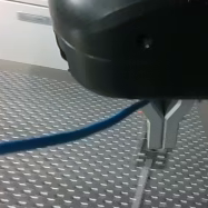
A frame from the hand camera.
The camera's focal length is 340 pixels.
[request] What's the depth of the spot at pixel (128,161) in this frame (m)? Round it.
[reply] The depth is 0.50 m.
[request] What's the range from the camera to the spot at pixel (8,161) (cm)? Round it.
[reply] The depth is 47 cm.
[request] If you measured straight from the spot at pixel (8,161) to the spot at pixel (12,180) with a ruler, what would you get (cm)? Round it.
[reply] Approximately 4 cm.
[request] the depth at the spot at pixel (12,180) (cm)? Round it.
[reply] That's 44 cm.
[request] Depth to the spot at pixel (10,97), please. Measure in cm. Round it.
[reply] The depth is 63 cm.
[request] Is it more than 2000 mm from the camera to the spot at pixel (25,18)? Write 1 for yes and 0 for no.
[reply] 0
